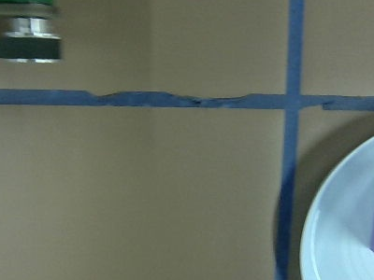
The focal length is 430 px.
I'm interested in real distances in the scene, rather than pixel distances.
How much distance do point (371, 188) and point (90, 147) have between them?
0.202 m

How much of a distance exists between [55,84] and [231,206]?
151mm

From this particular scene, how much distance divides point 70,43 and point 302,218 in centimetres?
20.6

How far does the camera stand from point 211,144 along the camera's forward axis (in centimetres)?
30.6

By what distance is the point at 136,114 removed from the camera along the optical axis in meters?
0.299

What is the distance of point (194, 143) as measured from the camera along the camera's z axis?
0.305 meters

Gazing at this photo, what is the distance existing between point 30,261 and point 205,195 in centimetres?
13.9

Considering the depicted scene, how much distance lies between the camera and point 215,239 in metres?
0.319

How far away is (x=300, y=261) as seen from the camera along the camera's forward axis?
1.020ft

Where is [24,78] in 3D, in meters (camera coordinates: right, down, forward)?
(-0.109, -0.041, 0.290)

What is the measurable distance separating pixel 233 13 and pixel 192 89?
5.6cm

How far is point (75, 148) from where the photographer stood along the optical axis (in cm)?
30.1

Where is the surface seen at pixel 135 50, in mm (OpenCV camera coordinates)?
(-35, -59, 289)

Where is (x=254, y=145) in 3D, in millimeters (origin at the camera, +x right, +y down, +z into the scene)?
(48, 4, 308)

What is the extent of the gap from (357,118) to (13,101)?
0.783ft

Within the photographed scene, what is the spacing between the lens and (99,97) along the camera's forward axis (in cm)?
29.5

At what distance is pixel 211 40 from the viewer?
292mm

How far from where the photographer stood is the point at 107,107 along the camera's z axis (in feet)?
0.974
